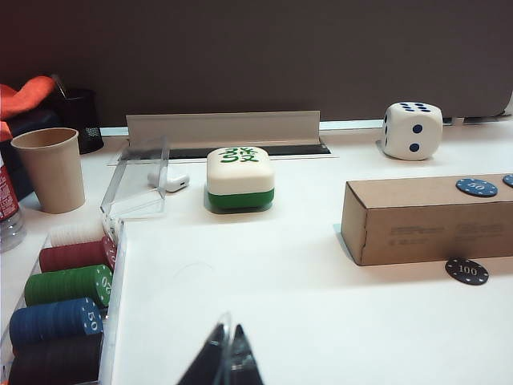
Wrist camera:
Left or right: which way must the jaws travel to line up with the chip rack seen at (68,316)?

I'm going with left.

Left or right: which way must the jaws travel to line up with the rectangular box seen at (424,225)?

I'm going with right.

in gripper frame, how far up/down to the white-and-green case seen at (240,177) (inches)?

Move 4.8 inches down.

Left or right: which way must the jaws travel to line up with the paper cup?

I'm going with left.

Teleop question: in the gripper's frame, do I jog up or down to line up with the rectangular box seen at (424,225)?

Shift down.

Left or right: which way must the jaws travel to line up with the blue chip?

I'm going with right.

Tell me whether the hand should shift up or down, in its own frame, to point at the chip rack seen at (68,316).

Go down.

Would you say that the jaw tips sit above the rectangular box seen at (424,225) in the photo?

No.

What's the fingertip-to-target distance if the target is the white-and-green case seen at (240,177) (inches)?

The fingertips are 14.2 inches from the white-and-green case.

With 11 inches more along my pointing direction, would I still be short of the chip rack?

No

